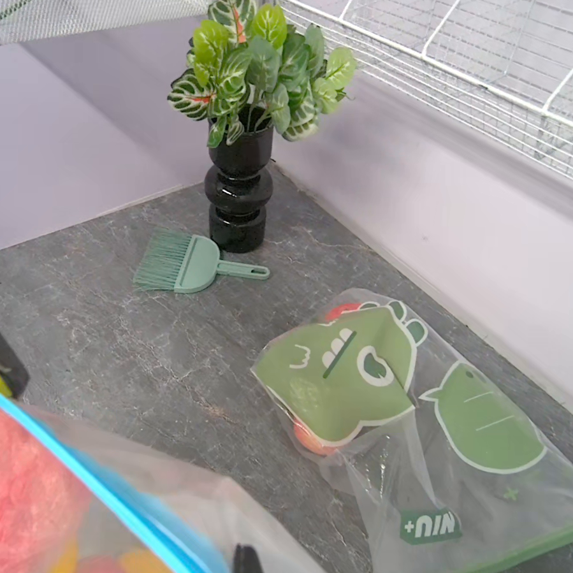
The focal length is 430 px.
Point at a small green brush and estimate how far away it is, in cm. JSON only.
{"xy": [181, 265], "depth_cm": 65.0}
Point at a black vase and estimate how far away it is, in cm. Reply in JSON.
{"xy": [236, 180], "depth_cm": 60.5}
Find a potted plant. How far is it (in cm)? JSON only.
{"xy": [262, 79], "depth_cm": 49.0}
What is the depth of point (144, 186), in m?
0.776
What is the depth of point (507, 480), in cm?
37.7
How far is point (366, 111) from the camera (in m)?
0.656
